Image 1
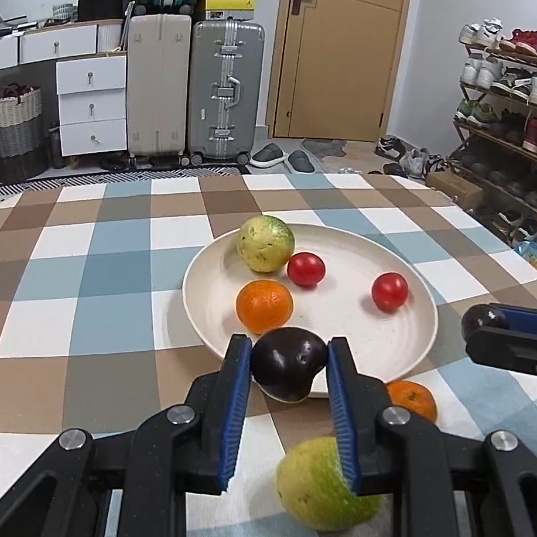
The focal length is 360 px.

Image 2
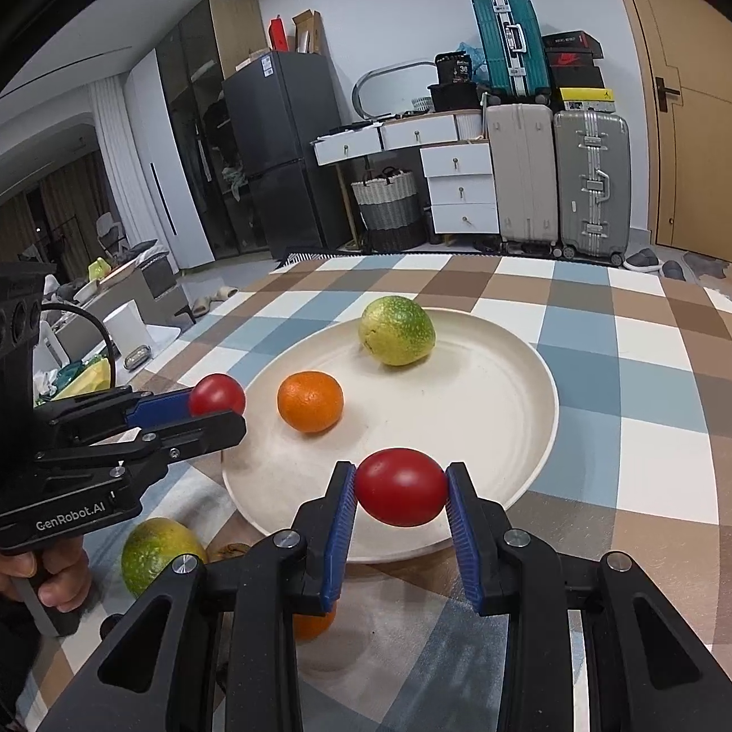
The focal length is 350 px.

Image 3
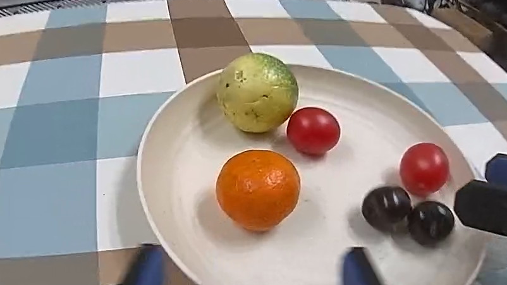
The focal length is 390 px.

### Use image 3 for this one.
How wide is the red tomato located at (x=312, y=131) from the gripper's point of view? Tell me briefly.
The red tomato located at (x=312, y=131) is approximately 33mm in width.

